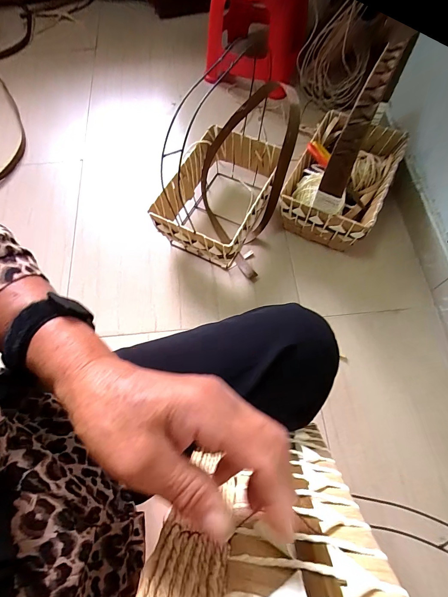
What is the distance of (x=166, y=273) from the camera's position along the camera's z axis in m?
0.860

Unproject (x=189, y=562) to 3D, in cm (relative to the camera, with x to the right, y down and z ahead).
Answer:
(-2.1, 16.2, 19.2)

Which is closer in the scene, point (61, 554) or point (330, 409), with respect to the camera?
point (61, 554)

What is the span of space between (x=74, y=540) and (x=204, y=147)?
861mm

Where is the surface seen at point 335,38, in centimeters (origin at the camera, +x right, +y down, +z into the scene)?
(35.6, -82.7, 99.8)

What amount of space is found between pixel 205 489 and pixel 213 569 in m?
0.070

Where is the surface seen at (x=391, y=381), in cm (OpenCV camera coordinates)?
(39.7, 19.7, 74.4)

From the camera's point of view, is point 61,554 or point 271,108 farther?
point 271,108

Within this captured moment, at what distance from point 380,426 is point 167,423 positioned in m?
0.701

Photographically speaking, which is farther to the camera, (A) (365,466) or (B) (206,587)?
(A) (365,466)

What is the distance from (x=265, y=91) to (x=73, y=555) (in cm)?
88.5

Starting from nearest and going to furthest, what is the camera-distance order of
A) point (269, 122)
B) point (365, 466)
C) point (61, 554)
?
1. point (61, 554)
2. point (365, 466)
3. point (269, 122)

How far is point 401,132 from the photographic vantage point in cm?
84.9

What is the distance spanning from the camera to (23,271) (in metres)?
0.236

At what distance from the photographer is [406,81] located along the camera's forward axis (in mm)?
824

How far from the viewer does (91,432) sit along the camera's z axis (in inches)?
6.49

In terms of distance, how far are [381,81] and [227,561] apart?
2.215 ft

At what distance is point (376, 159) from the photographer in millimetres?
890

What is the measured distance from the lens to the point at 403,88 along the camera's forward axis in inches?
33.16

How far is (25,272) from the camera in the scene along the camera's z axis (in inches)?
9.30

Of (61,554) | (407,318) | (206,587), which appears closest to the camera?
(206,587)

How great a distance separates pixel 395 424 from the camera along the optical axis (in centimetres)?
70.7

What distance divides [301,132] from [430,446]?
943 millimetres
